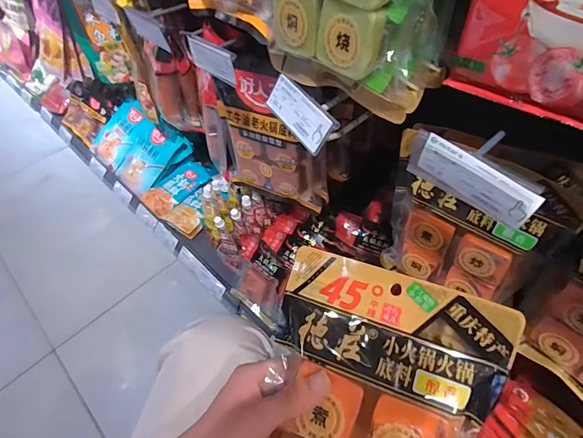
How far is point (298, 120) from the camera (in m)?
0.411
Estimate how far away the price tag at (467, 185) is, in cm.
30.6
